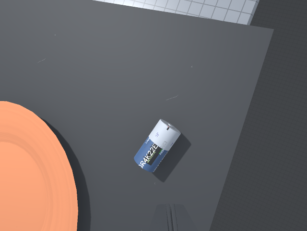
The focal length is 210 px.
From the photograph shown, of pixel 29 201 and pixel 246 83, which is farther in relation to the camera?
pixel 29 201

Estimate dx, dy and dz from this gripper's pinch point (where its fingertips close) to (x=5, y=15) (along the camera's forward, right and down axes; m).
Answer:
(0.198, -0.225, -0.195)

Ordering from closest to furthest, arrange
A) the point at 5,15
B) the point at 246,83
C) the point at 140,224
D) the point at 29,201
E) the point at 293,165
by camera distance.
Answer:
the point at 246,83, the point at 140,224, the point at 29,201, the point at 5,15, the point at 293,165

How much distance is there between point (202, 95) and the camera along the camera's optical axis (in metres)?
0.225

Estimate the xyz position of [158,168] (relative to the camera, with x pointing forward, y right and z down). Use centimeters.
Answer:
(23.6, 0.6, 5.8)

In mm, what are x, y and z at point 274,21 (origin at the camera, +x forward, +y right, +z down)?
(772, 439, -339)

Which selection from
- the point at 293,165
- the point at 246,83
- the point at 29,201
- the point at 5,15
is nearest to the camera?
the point at 246,83

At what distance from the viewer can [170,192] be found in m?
0.231

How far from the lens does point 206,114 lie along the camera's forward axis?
223 millimetres

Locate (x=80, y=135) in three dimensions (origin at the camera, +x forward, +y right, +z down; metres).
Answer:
(0.267, -0.091, 0.024)

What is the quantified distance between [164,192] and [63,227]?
0.129m

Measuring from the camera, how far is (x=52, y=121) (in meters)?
0.280

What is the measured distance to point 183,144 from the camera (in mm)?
229

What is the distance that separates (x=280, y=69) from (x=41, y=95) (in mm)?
778

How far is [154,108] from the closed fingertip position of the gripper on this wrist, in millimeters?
138

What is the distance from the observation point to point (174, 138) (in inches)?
8.38

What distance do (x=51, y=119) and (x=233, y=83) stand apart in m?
0.228

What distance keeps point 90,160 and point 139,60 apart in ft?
0.442

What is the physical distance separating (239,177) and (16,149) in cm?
72.7

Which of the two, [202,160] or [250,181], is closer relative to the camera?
[202,160]

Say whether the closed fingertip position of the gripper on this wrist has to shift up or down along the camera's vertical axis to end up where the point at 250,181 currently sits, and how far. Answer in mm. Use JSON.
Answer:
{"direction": "down", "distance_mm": 190}

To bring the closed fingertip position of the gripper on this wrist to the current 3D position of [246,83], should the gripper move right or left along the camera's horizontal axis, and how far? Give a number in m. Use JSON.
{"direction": "right", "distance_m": 0.084}

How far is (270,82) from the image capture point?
768 millimetres

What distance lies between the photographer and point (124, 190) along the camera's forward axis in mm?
247

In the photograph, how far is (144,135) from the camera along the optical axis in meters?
0.242

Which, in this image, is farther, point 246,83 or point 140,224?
point 140,224

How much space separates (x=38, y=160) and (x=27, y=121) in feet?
0.169
